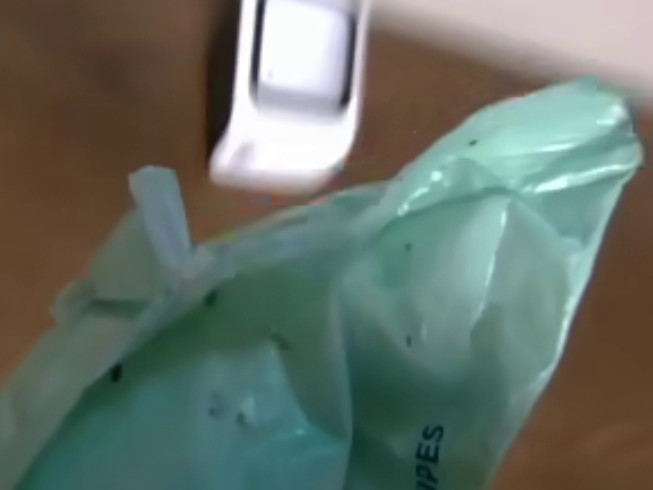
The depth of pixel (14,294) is 408 mm.
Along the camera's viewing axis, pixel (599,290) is 646 mm out.
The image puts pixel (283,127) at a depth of 452 mm.
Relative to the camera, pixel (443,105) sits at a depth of 615 mm.
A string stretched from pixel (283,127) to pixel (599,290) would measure 339 mm.
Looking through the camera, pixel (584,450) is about 589 mm away.
